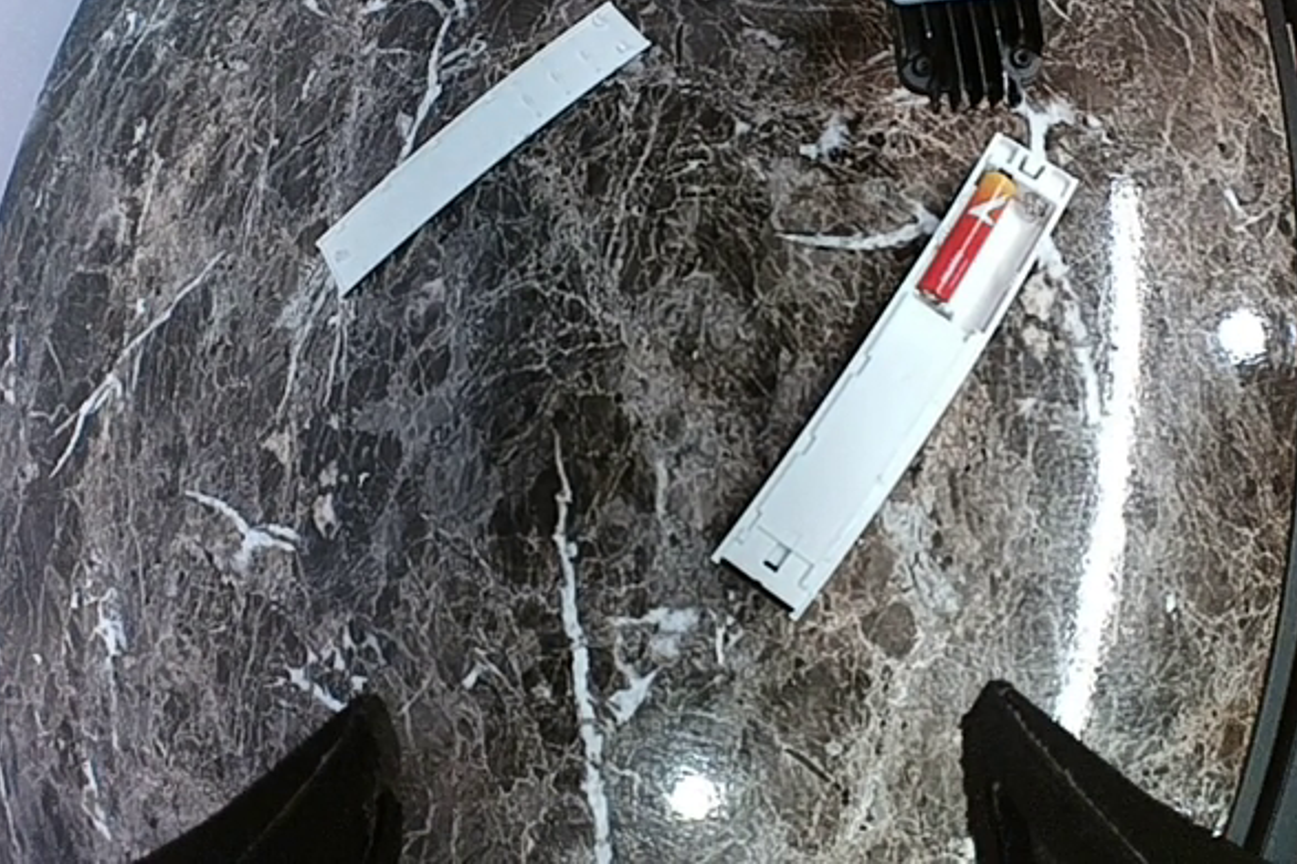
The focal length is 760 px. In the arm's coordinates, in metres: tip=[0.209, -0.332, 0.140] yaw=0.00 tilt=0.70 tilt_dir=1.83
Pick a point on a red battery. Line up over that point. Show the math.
Red battery: at (986, 206)
Where the gripper would land: (774, 622)
Gap right in the picture ≈ 0.069 m
Gap up in the picture ≈ 0.115 m
Picture right, in the arm's axes = (cos(yaw), sin(yaw)) = (cos(0.00), sin(0.00)) = (1.000, 0.000)
Picture up, in the arm's axes = (-sin(yaw), cos(yaw)) = (0.000, 1.000)
Move = gap right × picture right + gap up × picture up = 0.069 × (1.000, 0.000) + 0.115 × (0.000, 1.000) = (0.069, 0.115) m
Target = tip + move = (0.209, -0.332) + (0.069, 0.115) = (0.278, -0.217) m
Distance to move = √(0.069² + 0.115²) = 0.134 m
Lined up before the move (within 0.02 m)? 0.134 ≥ 0.02, so no
